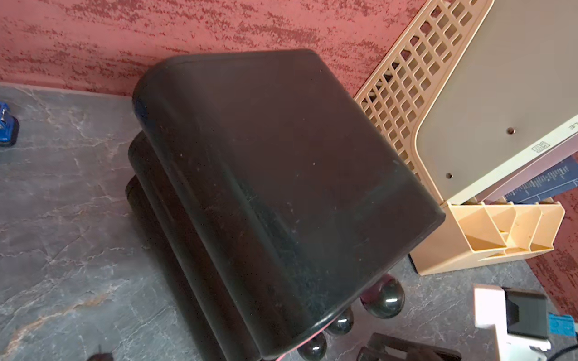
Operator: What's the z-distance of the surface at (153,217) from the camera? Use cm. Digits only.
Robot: 27.6
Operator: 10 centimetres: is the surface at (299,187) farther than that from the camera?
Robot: Yes.
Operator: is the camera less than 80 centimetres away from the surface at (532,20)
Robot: Yes.
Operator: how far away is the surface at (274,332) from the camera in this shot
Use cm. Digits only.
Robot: 16.4
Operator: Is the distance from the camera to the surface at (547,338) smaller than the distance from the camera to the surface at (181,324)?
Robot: Yes.
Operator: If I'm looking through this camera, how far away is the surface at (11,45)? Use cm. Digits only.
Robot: 33.1
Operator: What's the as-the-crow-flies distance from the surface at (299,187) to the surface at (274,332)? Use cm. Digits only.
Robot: 8.3
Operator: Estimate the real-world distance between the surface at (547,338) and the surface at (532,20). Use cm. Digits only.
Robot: 32.1
